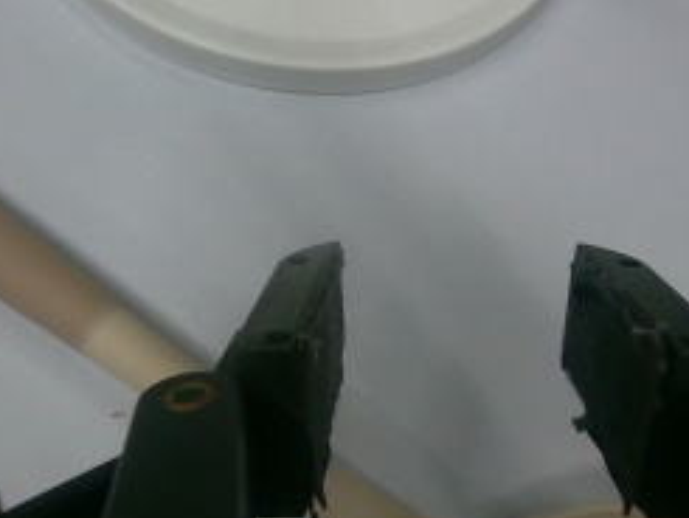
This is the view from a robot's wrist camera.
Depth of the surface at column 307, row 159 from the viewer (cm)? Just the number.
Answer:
19.6
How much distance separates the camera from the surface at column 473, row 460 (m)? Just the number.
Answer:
0.170
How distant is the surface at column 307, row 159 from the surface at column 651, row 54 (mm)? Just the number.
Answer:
138
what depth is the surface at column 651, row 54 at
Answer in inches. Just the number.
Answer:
8.8
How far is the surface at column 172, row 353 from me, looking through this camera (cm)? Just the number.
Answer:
15.9
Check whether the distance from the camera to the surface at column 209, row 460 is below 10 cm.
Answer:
Yes
